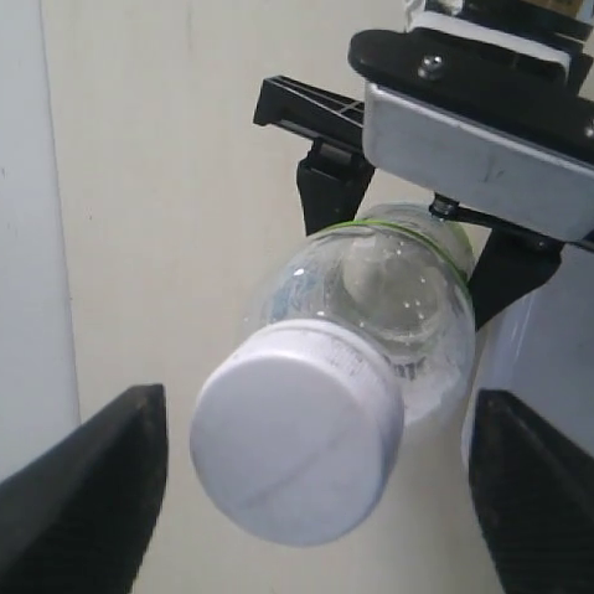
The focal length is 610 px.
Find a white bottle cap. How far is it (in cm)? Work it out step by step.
Position in the image: (298, 424)
Endpoints: (256, 534), (335, 324)
Span in the image = sqrt((335 - 256)**2 + (534 - 324)**2) = 224 px
True span ~ 3.7 cm
Depth = focal length * true span / span in the image = 610 * 3.7 / 224 = 10.1 cm
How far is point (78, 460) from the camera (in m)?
0.087
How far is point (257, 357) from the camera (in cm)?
9.8
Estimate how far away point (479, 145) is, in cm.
14.5
